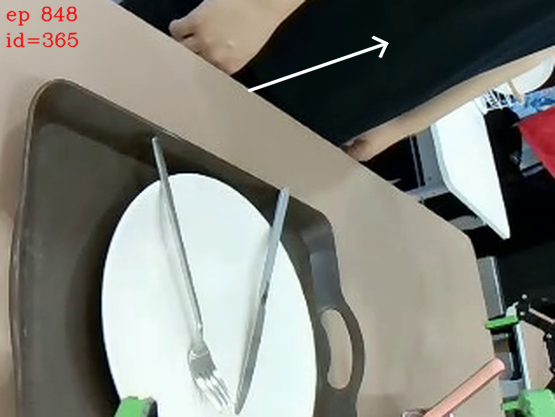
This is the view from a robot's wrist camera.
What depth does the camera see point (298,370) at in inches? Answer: 22.2in
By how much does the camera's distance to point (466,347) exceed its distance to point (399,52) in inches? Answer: 14.5in
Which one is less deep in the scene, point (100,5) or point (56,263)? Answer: point (56,263)
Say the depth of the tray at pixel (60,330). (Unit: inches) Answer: 15.1in
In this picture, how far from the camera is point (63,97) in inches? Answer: 16.1in
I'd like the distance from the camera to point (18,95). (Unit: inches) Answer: 16.0in
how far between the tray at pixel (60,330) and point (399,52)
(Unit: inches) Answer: 18.8in
